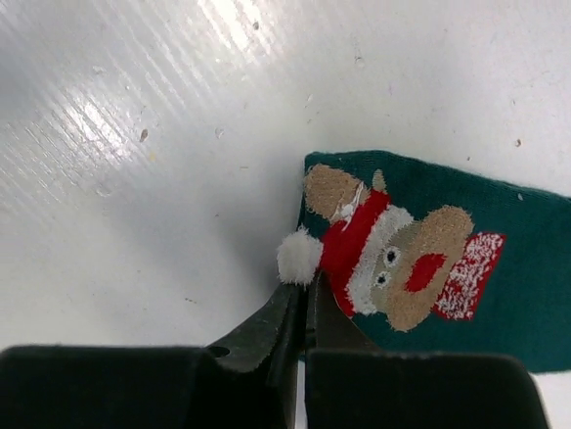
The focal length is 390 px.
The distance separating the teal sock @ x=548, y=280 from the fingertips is 0.11 metres.
